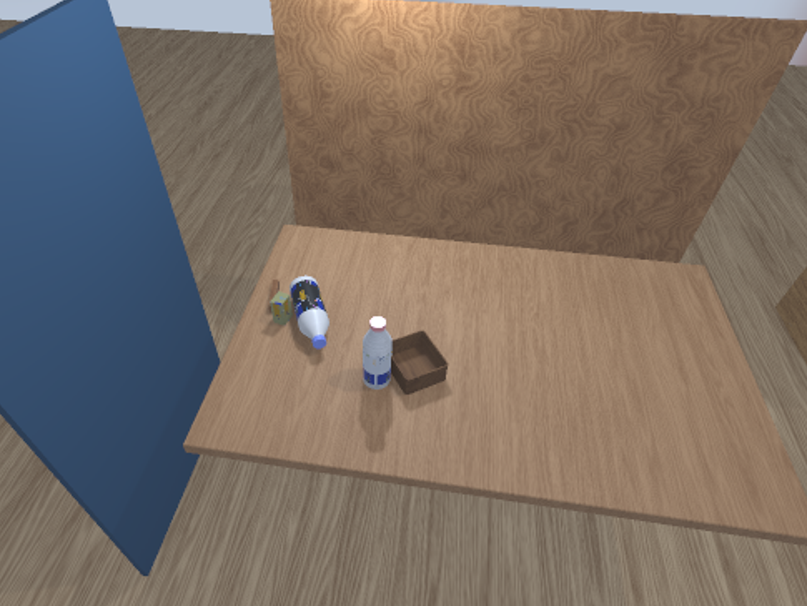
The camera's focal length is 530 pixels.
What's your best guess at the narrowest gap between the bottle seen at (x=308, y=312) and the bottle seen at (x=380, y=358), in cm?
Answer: 10.1
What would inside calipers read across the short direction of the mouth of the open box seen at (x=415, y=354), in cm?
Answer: 9.3
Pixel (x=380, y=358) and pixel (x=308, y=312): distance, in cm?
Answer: 22.5
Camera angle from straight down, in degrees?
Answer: 46
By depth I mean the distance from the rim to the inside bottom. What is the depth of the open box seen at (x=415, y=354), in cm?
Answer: 4.7
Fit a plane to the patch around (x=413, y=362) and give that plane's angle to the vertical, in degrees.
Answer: 90
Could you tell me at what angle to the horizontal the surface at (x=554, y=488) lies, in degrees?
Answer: 0
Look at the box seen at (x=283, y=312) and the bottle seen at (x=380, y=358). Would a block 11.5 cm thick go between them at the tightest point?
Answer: Yes.
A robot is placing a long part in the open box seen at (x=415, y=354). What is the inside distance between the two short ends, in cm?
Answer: 10.4
